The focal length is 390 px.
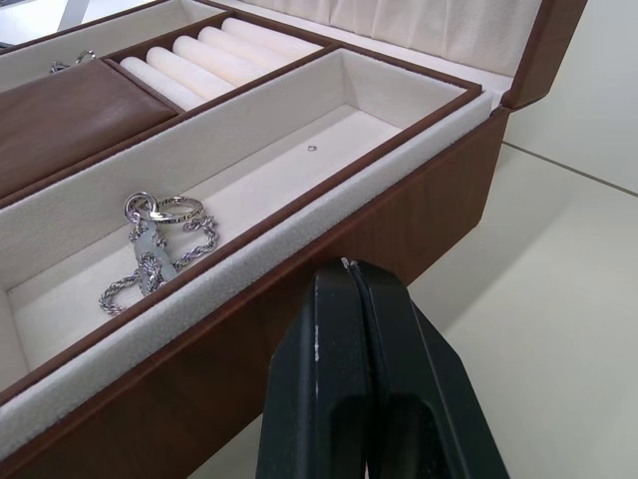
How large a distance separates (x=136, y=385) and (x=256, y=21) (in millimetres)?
191

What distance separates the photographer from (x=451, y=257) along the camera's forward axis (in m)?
0.144

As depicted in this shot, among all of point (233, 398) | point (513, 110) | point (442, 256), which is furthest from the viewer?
point (442, 256)

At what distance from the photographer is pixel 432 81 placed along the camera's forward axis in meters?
0.128

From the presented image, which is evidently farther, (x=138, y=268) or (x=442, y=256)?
(x=442, y=256)

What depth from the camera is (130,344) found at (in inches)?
2.89

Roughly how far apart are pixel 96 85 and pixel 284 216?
0.117m

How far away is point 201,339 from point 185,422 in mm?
25

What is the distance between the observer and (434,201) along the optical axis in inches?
4.58

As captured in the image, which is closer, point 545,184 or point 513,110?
point 513,110

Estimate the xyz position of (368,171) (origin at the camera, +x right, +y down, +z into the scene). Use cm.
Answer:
(1.3, -1.7, 9.6)

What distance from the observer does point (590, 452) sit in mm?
96

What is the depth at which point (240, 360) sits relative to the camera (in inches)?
3.62

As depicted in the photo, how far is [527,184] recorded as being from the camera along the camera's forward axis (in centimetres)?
16.7

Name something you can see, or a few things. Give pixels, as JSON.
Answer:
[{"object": "ring", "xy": [176, 218]}]

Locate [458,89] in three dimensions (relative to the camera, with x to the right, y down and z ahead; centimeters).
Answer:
(4.5, -4.8, 12.3)

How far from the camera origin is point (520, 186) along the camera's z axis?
0.166m

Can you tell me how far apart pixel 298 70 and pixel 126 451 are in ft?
0.434
